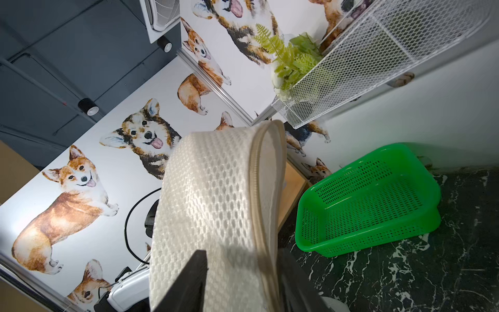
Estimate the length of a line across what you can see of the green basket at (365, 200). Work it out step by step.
Real size ≈ 25.2 cm
Edge pixels: (354, 161), (375, 245)
Size in the image = sqrt((375 - 354)^2 + (245 - 161)^2) = 87 px
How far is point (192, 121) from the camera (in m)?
0.891
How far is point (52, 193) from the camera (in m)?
0.693
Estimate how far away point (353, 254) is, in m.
0.504
